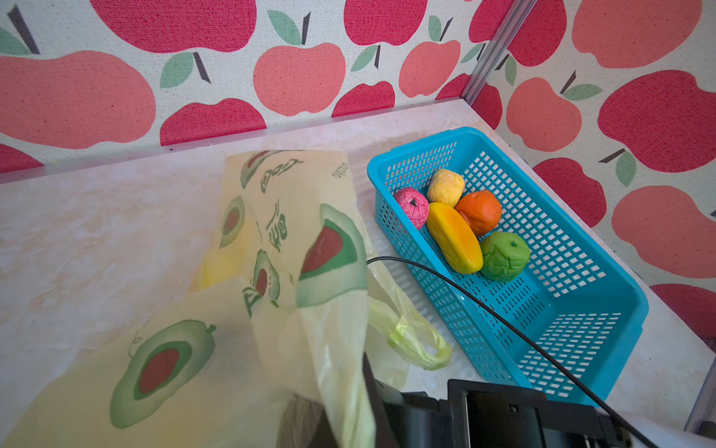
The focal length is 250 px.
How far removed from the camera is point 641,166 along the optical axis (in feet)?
1.660

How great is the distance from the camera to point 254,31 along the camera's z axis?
391 mm

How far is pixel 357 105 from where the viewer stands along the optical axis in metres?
0.602

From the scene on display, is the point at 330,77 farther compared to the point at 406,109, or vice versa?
the point at 406,109

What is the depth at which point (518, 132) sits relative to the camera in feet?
2.262

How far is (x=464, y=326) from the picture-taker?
0.319 m

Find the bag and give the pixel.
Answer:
[185, 387]

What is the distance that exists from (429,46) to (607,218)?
0.554 m

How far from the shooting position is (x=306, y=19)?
0.414 meters

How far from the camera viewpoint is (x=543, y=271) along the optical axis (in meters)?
0.426

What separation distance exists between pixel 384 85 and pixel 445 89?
0.763 ft

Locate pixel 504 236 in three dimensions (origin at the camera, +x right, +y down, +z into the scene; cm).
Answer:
(23.9, 2.5, 39.4)

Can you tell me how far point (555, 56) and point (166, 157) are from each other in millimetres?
830

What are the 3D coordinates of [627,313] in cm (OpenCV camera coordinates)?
(35.7, 11.5, 32.6)

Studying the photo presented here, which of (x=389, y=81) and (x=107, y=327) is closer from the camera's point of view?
(x=107, y=327)

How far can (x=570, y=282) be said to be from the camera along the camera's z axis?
1.305ft

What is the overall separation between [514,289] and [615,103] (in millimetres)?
432

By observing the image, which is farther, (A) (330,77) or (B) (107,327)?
(A) (330,77)

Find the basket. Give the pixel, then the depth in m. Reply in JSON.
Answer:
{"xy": [418, 149], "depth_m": 0.406}
